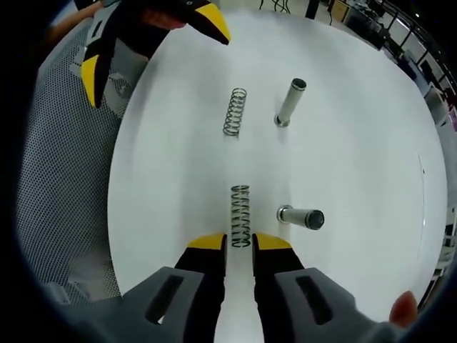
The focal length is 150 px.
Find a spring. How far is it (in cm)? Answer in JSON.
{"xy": [240, 213], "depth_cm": 12.4}
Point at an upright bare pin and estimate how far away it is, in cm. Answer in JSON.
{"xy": [300, 218], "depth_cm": 8.0}
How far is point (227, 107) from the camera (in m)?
0.151
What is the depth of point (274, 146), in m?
0.139
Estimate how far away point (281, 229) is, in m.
0.121
